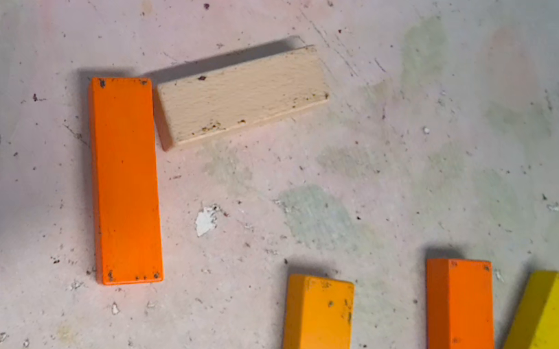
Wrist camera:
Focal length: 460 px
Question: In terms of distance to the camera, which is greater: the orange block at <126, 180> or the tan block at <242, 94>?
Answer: Farther: the tan block

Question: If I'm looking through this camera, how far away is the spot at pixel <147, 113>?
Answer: I'd estimate 20.6 cm.

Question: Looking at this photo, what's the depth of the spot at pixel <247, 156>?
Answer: The depth is 24.6 cm.

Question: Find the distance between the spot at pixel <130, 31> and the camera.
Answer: Close to 22.1 cm.

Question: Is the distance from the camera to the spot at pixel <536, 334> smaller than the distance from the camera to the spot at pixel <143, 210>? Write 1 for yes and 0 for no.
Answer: 0

